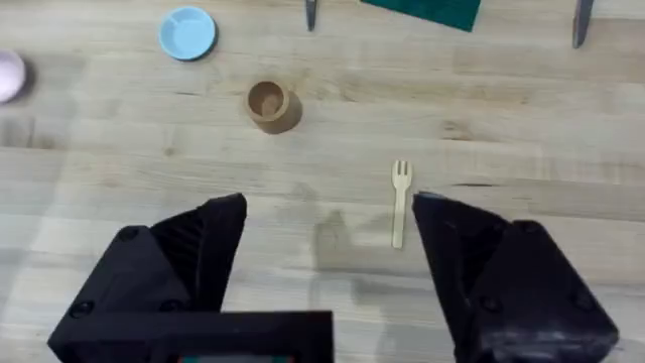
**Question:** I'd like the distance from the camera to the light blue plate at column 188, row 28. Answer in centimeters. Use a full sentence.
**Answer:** The camera sees the light blue plate at column 188, row 28 at a depth of 52.2 cm.

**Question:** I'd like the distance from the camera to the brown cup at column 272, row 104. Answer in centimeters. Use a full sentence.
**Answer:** The camera sees the brown cup at column 272, row 104 at a depth of 47.4 cm.

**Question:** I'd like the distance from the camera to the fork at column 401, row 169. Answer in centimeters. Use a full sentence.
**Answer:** The camera sees the fork at column 401, row 169 at a depth of 48.0 cm.

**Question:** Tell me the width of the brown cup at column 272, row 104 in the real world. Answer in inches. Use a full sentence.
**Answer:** A gripper closing on the brown cup at column 272, row 104 needs an opening of about 2.8 in.

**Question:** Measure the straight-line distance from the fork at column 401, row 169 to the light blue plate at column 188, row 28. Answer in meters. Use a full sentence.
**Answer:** The segment joining the fork at column 401, row 169 and the light blue plate at column 188, row 28 has a length of 0.357 m.

